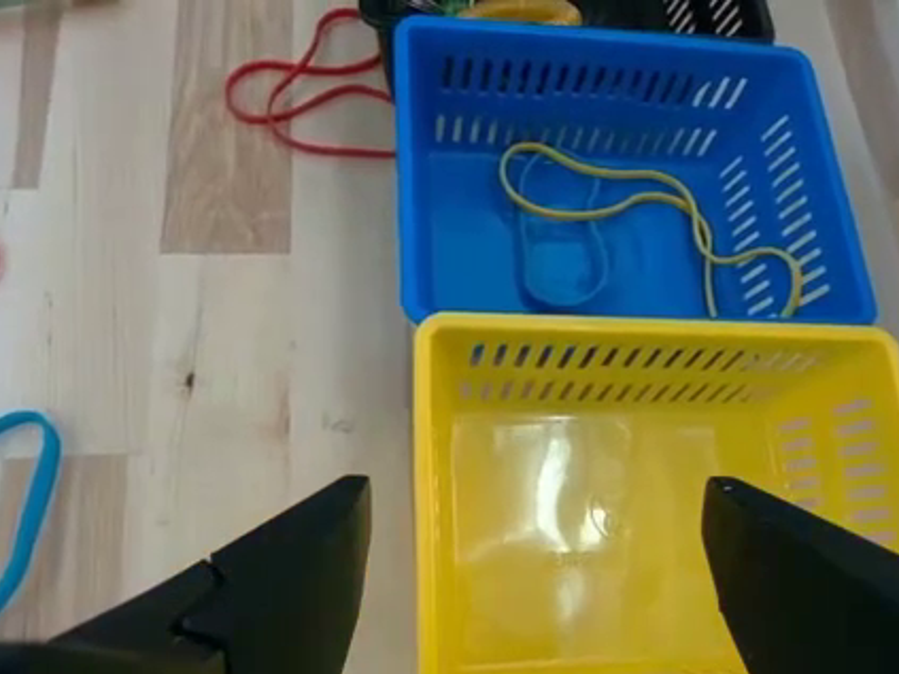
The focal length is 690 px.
Question: Regarding the picture, is the yellow basket at (587, 413) down or up from the blue basket at (696, 107)?
Answer: Down

Question: Right or left — which way should the gripper go to back away from the yellow basket at (587, 413)?
Answer: Left

Question: In terms of horizontal position, does the gripper sit left of the blue basket at (696, 107)?
Answer: Yes

